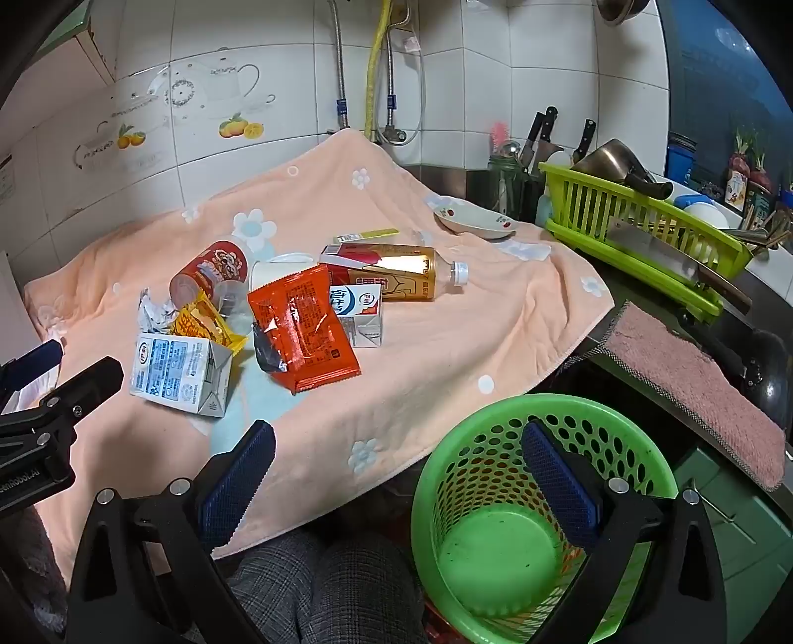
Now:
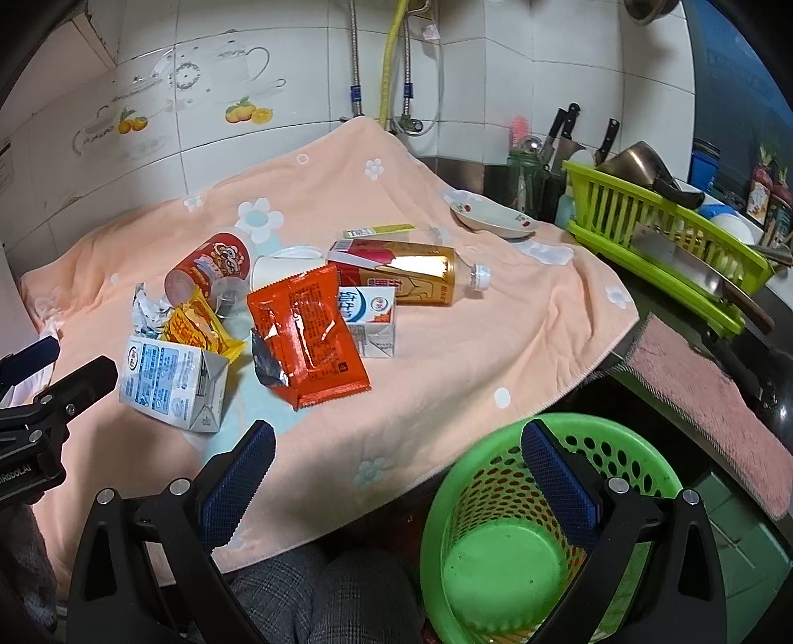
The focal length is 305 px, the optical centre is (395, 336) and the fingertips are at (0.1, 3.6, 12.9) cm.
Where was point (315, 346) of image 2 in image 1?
[310, 335]
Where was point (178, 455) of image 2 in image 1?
[186, 441]
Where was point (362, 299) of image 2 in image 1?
[351, 295]
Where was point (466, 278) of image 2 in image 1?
[446, 275]
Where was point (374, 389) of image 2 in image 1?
[364, 374]
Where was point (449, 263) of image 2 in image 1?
[430, 261]
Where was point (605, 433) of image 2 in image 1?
[584, 411]
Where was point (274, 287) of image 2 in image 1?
[272, 285]
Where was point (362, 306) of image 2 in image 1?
[351, 301]
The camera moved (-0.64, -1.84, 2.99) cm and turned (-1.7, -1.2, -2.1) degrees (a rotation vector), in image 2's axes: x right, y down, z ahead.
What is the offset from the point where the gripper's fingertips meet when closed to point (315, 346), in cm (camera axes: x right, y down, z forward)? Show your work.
In image 1: (310, 335)
Lens distortion: small
Corrected for the turn = (310, 335) rotated by (1.7, 1.2, 2.1) degrees = (317, 323)
Parallax in y = 323 - 346 = -23 px
Pixels from centre = 323 - 336 = -13 px
Depth = (focal length * move down - pixels from centre * move ahead) / parallax = (305 * (-1.84) - (-13) * 2.99) / (-23) = (-561.2 - (-38.87)) / (-23) = -522.33 / (-23) = 22.7 cm
Right of the camera ~ -6.1 cm
Down from the camera ~ 0.7 cm
From the fingertips = (right, down, depth) - fingertips = (-6.1, 0.7, 22.7) - (0.1, 3.6, 12.9) = (-6.2, -2.9, 9.8) cm
Is that point where the fingertips would close? no
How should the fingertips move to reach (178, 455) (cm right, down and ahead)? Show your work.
In image 1: (186, 441)
Lens distortion: too large to triangulate
Depth by eye ~ 19.1 cm
Right of the camera ~ -18.0 cm
Down from the camera ~ 9.8 cm
From the fingertips = (right, down, depth) - fingertips = (-18.0, 9.8, 19.1) - (0.1, 3.6, 12.9) = (-18.1, 6.2, 6.2) cm
Is that point where the fingertips would close? no
